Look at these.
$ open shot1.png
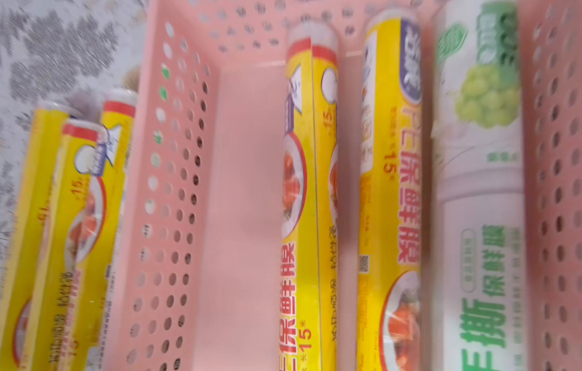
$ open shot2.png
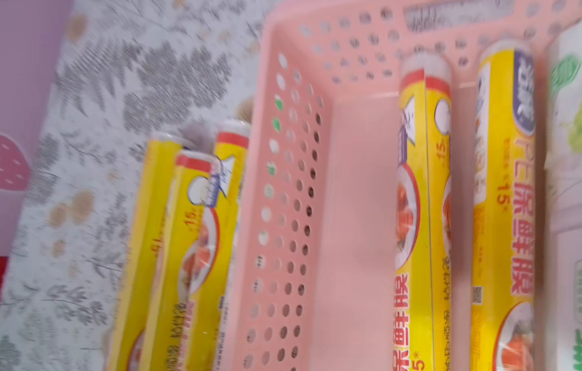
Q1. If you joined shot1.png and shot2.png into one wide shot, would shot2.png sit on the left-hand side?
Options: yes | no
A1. yes

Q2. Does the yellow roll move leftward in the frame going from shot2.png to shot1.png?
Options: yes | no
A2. yes

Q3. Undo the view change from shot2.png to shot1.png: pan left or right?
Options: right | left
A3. left

